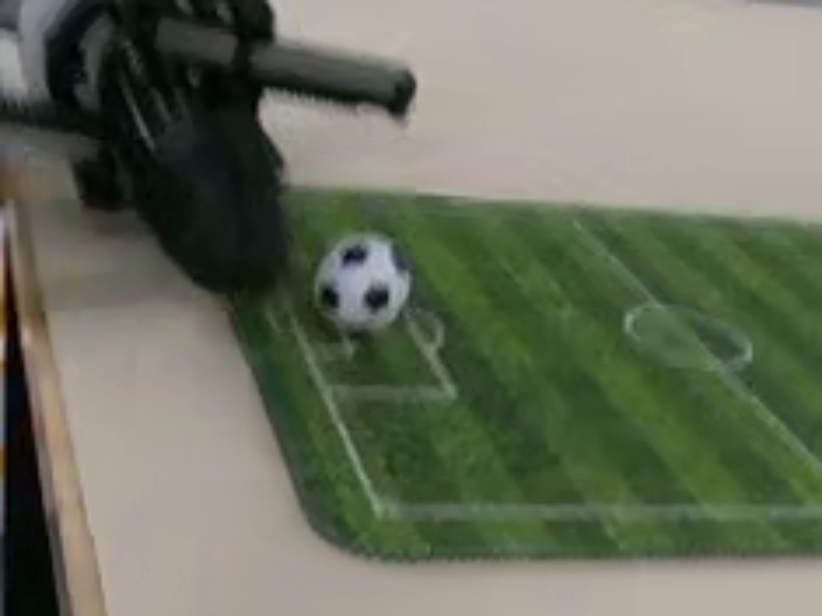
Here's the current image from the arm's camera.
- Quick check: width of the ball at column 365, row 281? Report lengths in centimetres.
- 2.2 cm.
